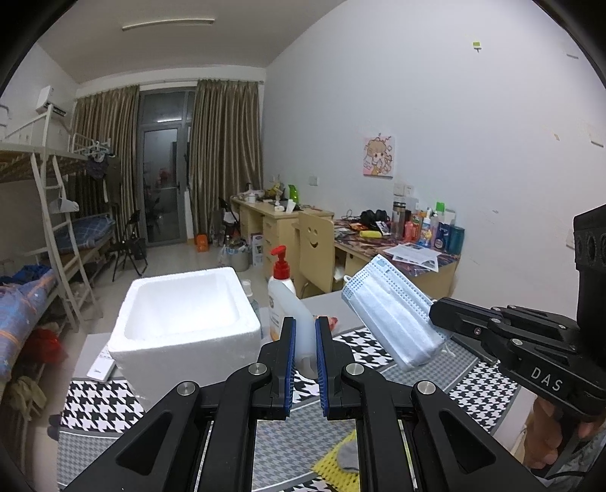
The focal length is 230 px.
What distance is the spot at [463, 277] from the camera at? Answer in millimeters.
~1086 mm

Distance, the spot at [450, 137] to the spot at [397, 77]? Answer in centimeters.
~63.7 cm

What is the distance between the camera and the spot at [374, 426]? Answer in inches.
~2.1 in

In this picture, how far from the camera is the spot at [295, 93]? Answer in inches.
~92.3 in

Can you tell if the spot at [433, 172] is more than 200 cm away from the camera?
no

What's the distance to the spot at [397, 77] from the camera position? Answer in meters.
~1.148 m

